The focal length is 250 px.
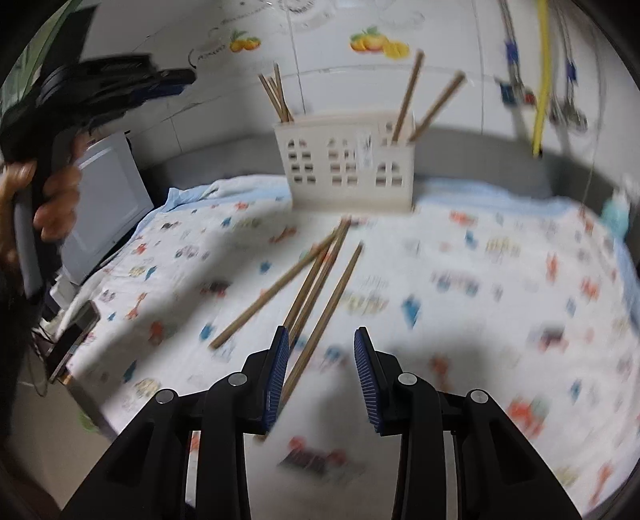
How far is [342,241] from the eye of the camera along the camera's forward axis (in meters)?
0.305

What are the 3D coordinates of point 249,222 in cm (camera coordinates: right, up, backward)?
(-11.4, 8.1, -38.1)

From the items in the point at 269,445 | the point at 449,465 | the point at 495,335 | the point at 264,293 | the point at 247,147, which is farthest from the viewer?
the point at 247,147

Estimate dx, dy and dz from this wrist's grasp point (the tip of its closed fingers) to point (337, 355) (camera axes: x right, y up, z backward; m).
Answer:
(0.013, -0.032, -0.067)

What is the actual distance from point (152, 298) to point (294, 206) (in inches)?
10.26

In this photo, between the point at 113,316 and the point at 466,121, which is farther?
the point at 466,121

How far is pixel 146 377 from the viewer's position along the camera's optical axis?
193 mm

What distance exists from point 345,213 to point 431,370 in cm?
25.3

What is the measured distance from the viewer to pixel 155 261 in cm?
34.6

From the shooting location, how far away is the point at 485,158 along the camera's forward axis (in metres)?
0.335

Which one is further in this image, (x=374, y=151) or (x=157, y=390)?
(x=374, y=151)

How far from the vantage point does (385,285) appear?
0.245 meters

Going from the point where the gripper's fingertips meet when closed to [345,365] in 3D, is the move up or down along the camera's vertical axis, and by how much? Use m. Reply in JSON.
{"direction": "down", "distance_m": 0.039}

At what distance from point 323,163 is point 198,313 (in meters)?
0.250

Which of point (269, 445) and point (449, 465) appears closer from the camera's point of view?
point (449, 465)

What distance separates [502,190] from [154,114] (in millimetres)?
801

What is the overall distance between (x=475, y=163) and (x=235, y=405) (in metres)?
0.483

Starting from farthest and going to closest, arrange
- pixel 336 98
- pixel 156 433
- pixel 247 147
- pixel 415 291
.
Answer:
pixel 247 147 > pixel 336 98 > pixel 415 291 > pixel 156 433

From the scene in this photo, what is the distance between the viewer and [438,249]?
0.272 m

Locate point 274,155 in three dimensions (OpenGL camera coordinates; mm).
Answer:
(-87, 224, -431)

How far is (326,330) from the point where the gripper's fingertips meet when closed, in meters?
0.089

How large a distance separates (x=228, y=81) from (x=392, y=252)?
1.475 ft

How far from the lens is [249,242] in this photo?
0.339m

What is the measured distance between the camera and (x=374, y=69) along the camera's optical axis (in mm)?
304

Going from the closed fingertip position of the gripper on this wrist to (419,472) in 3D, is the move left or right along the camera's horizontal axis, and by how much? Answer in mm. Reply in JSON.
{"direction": "right", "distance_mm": 22}

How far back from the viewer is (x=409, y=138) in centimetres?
26.3

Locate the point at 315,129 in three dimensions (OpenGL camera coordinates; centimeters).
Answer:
(-0.5, 18.4, -28.0)
